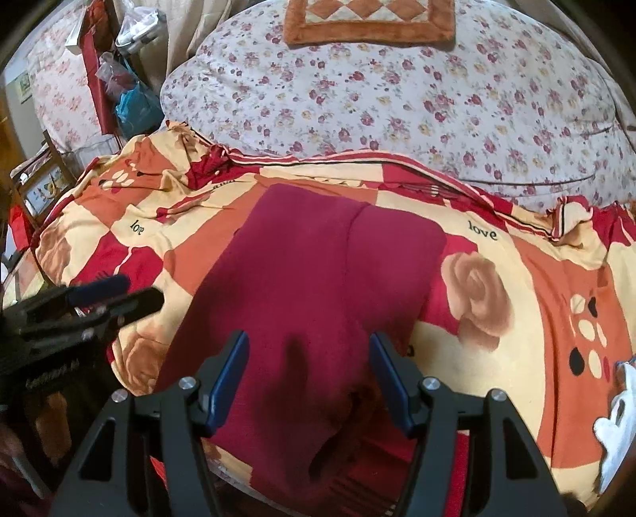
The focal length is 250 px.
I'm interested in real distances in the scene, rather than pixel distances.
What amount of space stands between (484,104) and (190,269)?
607mm

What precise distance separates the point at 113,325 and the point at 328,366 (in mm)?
130

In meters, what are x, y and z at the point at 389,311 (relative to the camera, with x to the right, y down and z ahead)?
(0.053, 0.026, 0.149)

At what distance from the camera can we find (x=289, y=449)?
0.380ft

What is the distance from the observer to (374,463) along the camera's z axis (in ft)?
0.46

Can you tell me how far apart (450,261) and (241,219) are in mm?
300

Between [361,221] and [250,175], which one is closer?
[361,221]

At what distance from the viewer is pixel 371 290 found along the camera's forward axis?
163mm

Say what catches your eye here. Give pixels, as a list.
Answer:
- plastic bag [123,92]

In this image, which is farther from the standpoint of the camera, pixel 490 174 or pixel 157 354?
pixel 490 174

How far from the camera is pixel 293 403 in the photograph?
0.439ft

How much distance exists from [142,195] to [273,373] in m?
0.53

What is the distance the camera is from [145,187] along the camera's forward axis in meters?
0.46

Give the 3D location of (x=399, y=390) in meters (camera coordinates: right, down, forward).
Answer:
(0.032, 0.041, 0.073)

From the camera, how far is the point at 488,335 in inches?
7.28

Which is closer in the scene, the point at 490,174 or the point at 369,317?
the point at 369,317

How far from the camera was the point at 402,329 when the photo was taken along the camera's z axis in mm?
143

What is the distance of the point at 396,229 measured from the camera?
188 mm
